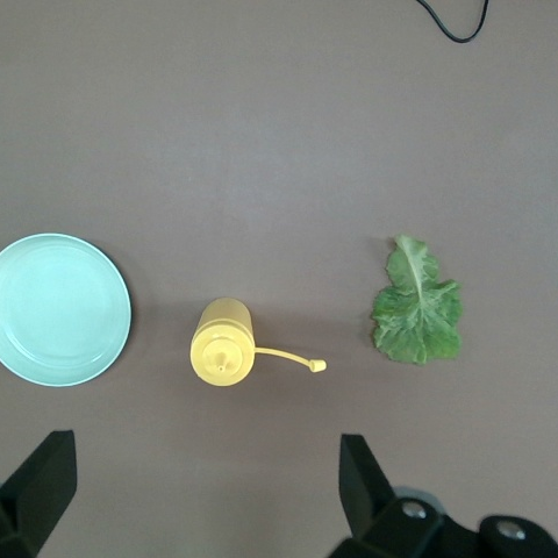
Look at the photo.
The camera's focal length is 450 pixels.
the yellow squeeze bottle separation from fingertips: 26.0 centimeters
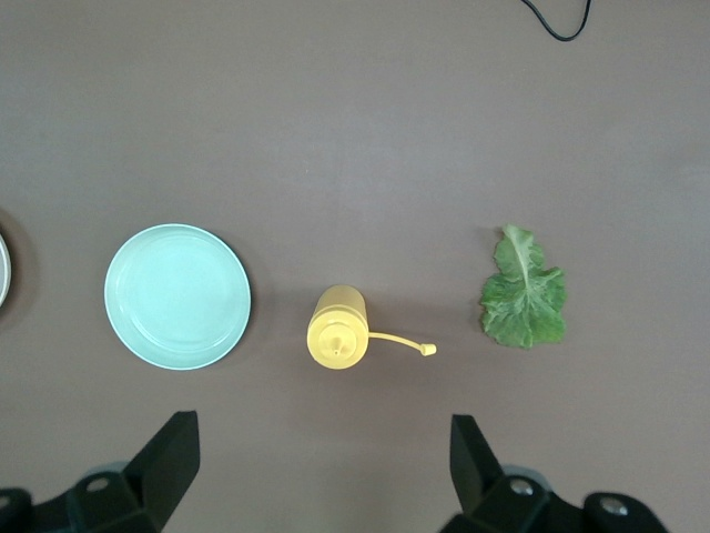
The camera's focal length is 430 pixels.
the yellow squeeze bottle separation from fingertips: 26.1 centimeters
